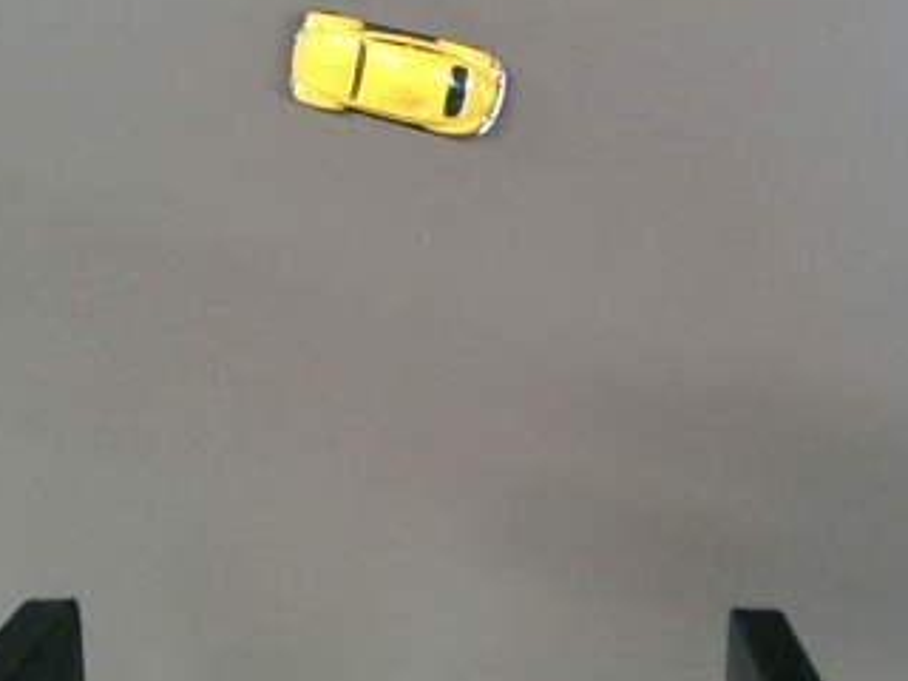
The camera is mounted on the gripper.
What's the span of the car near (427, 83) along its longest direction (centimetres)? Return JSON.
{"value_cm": 10.9}
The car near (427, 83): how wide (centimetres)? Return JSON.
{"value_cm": 4.6}
